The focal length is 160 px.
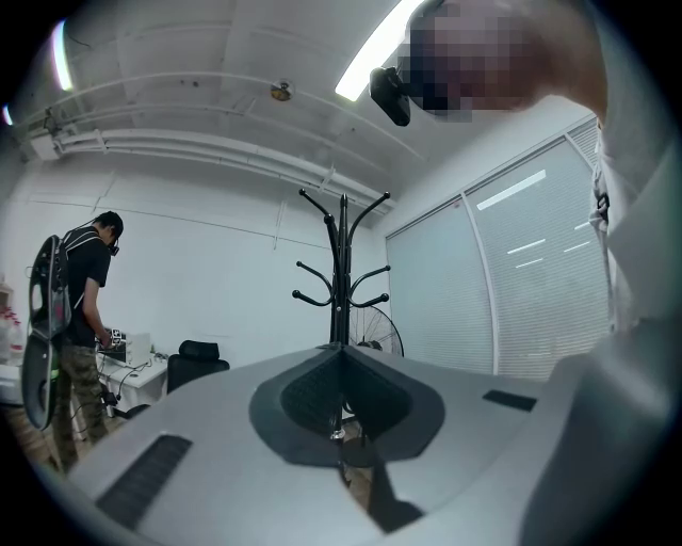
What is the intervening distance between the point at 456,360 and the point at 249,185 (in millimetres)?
2825

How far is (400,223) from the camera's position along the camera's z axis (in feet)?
6.20

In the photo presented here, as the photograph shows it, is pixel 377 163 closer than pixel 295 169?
No

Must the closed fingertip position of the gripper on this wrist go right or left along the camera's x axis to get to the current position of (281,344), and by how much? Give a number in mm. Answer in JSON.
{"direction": "left", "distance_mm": 572}

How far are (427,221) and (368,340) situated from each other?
1.35m

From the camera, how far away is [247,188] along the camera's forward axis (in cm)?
167.5

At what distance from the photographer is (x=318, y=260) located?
1.87m

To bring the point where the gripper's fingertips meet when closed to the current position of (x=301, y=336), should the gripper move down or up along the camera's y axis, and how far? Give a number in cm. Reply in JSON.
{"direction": "down", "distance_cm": 60.7}

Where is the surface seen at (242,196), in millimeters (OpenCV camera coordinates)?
(-1146, -874, 1619)

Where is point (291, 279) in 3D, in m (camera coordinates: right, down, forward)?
(-0.516, 0.093, 1.657)

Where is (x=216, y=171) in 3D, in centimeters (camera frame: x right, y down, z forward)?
(-153.5, -124.7, 151.6)

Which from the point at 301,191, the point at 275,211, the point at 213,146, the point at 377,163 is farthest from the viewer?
the point at 377,163

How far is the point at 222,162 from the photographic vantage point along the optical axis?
1226 millimetres

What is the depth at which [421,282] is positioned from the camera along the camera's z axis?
152.4 centimetres

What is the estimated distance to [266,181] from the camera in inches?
71.52

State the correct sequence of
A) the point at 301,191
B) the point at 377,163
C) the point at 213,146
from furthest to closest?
the point at 377,163 > the point at 213,146 > the point at 301,191

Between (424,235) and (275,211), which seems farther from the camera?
(275,211)

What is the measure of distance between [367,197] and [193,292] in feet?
7.03

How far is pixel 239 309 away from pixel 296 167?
5.010 ft

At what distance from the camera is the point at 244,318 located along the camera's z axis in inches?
52.92

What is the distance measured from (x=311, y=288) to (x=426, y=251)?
1279mm

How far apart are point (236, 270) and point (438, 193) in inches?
87.37

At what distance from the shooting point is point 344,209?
1.789 ft

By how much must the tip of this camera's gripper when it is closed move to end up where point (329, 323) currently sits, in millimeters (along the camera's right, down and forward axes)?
(-121, 520, 1589)

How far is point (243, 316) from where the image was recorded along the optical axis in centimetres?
134.5

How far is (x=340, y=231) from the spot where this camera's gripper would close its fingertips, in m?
0.44
